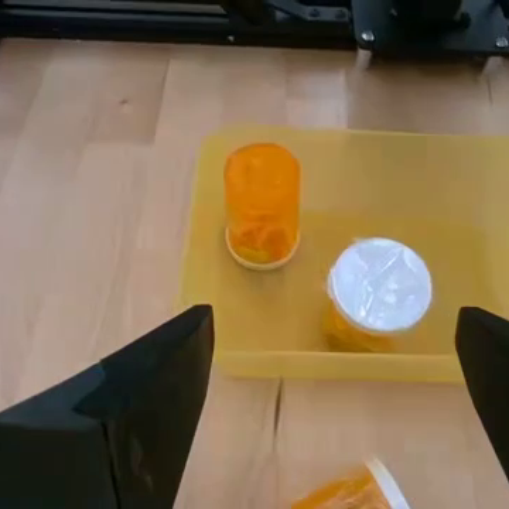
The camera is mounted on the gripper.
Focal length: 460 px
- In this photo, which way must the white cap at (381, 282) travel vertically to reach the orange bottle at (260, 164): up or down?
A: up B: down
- A
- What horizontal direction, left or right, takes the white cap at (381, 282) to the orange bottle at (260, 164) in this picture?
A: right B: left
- B
